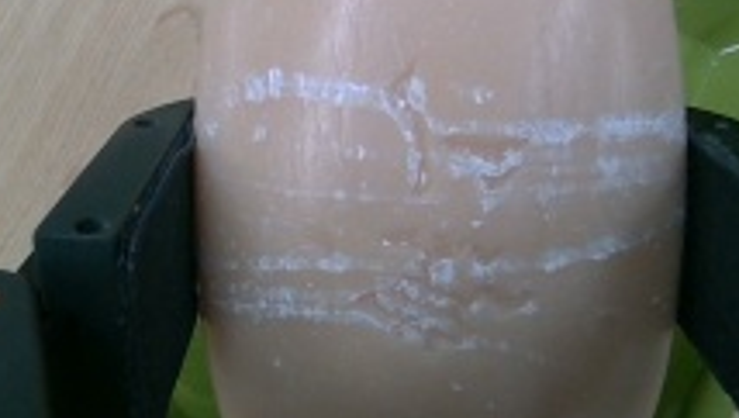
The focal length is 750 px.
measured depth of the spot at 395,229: 2.8 inches
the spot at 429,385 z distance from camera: 3.0 inches
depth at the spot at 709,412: 4.2 inches
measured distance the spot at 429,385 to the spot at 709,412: 2.1 inches
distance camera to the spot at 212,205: 3.2 inches
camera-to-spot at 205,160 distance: 3.2 inches
